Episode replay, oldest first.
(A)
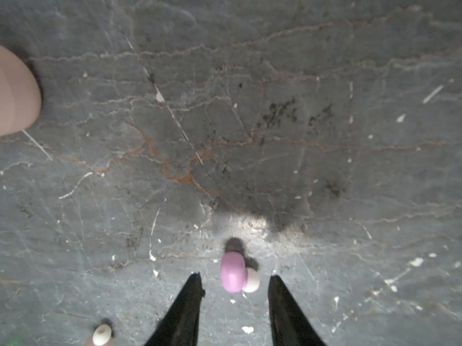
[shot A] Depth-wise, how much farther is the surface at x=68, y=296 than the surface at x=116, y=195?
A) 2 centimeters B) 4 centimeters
B
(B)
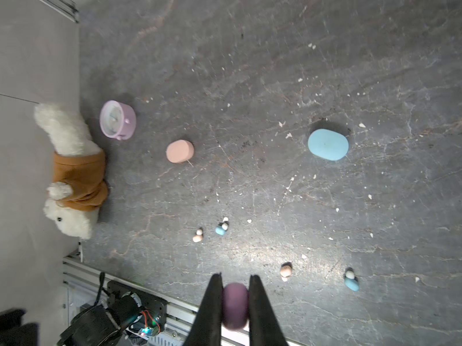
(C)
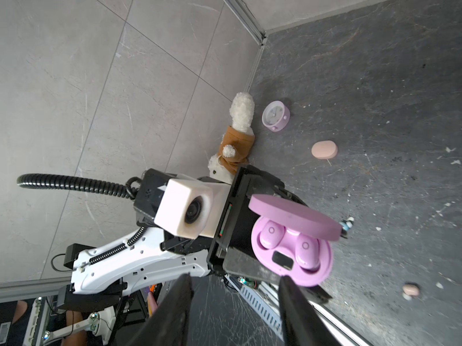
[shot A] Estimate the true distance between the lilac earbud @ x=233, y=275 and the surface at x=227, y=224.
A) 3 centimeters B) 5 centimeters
A
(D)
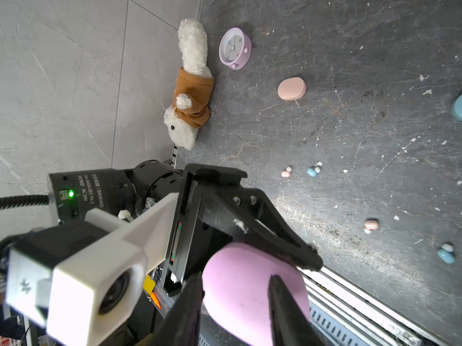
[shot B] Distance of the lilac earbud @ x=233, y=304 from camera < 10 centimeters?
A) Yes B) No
A
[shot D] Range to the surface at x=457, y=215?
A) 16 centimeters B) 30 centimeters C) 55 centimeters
B
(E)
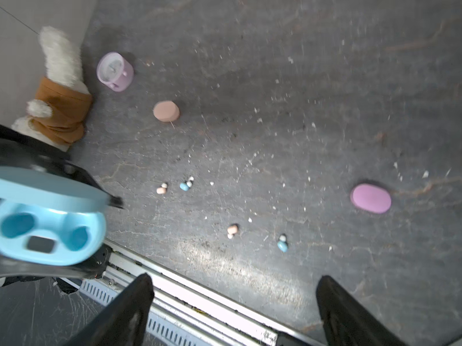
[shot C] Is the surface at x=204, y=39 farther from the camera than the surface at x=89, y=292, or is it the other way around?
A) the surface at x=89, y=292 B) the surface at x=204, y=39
B
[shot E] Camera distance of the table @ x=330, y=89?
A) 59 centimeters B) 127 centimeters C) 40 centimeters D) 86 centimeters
C
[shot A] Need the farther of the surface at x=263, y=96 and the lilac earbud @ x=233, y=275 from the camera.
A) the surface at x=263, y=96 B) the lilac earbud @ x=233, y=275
B
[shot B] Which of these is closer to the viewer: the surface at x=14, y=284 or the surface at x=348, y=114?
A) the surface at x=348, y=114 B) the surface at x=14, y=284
A
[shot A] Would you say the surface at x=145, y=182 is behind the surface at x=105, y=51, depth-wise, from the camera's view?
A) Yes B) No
A
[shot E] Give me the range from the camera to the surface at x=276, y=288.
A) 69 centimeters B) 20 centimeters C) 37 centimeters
C
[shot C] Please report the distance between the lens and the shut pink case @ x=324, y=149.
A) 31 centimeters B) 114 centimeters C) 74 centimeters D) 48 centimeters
D
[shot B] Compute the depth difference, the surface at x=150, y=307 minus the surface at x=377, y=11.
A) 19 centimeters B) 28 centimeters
A
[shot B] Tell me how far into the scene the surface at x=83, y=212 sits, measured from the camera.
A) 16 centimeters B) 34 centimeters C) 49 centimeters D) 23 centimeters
C
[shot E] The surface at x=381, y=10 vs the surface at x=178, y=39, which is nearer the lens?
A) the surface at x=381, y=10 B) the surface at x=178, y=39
A
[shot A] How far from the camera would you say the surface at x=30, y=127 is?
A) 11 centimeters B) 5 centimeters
A
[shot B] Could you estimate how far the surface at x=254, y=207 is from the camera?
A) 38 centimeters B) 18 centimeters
A
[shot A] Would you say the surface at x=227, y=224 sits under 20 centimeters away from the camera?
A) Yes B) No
A
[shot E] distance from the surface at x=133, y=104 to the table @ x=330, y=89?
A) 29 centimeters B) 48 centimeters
B
